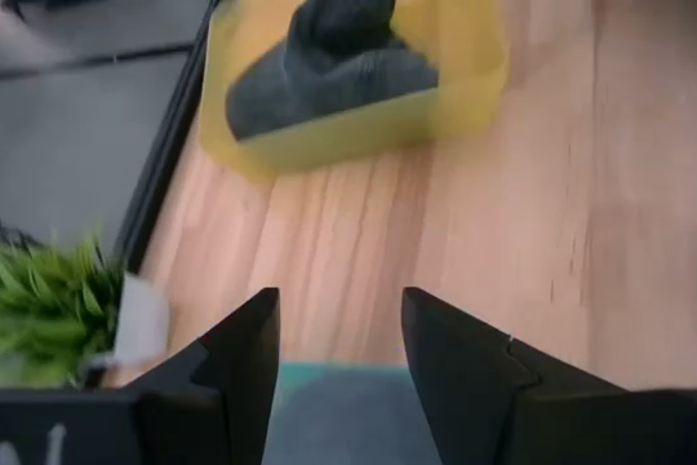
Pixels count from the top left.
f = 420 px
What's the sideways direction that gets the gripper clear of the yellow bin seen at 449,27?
left

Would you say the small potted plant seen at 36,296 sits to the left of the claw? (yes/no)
yes

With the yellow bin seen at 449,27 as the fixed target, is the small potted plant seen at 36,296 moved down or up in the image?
up

